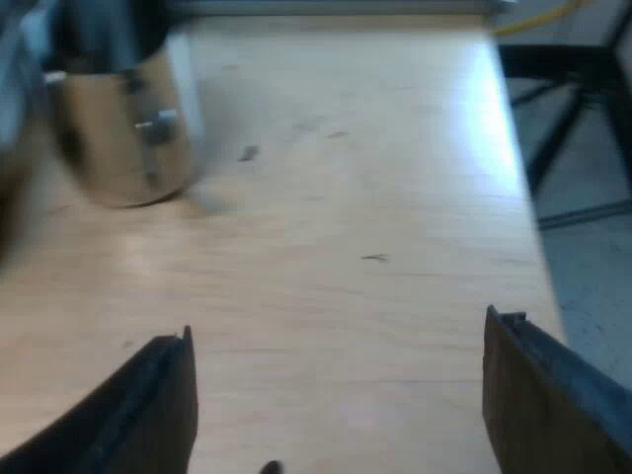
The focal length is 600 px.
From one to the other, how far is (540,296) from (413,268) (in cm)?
6.6

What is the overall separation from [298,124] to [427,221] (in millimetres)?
105

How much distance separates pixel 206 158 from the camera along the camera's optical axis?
36.1 cm

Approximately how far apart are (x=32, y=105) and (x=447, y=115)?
258mm

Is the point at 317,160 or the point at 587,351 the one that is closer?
the point at 317,160

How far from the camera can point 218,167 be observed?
0.36m

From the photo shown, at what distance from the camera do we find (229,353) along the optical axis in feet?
0.95

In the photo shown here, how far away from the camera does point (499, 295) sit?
0.31 m

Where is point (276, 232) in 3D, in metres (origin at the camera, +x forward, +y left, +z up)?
(0.332, 0.027, 0.008)

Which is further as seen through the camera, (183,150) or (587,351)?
(587,351)

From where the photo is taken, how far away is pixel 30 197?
341 mm

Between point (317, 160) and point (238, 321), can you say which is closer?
point (238, 321)

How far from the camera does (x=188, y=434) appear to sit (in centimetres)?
11.1

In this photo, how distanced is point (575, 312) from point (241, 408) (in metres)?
1.02

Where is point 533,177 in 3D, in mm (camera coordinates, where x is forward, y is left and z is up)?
(1046, -360, 122)

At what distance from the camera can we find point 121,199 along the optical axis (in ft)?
1.09

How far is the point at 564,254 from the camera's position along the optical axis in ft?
4.04
